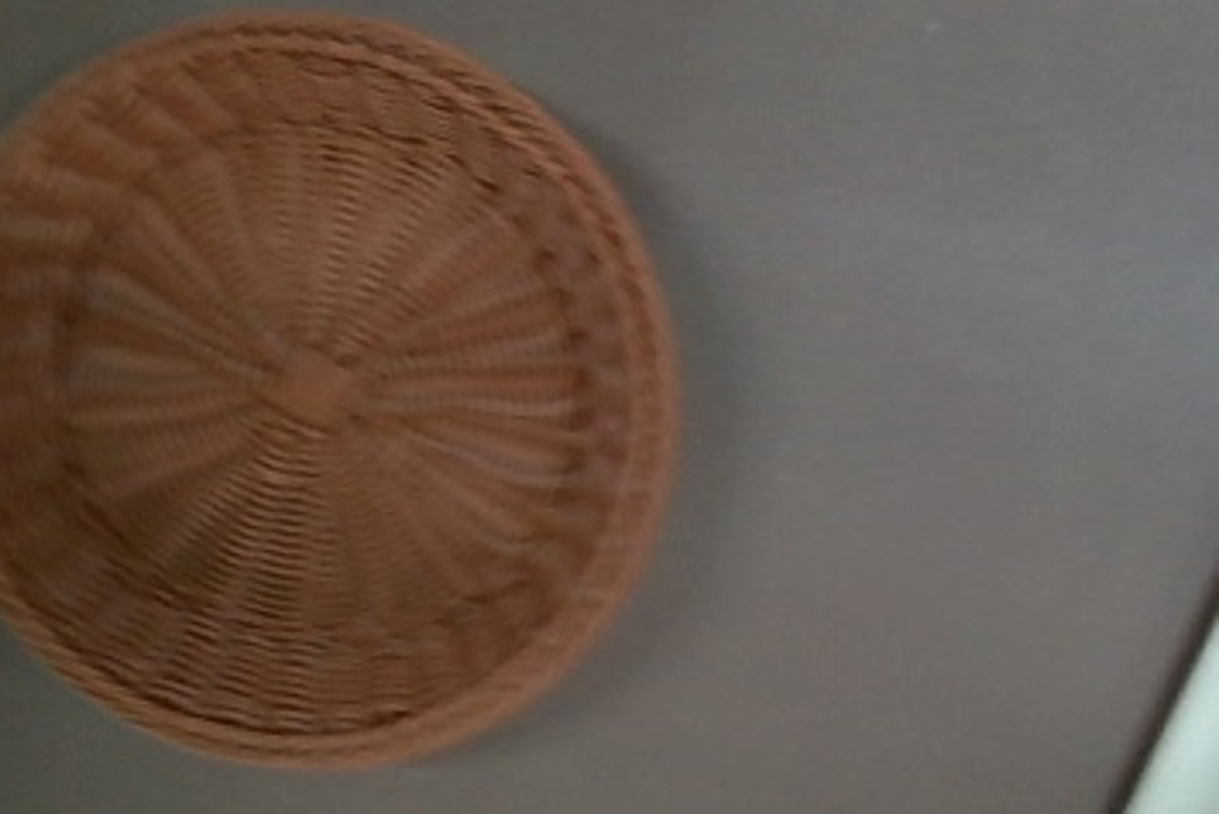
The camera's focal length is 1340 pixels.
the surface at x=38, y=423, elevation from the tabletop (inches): 0.8
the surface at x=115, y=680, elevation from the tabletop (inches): 1.7
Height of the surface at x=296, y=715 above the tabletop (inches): 1.5
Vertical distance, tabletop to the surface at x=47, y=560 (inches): 1.4
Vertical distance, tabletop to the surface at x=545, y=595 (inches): 1.3
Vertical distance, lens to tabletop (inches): 22.1
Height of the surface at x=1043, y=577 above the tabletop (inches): 0.0
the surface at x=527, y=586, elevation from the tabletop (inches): 1.0
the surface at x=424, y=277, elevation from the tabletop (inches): 0.6
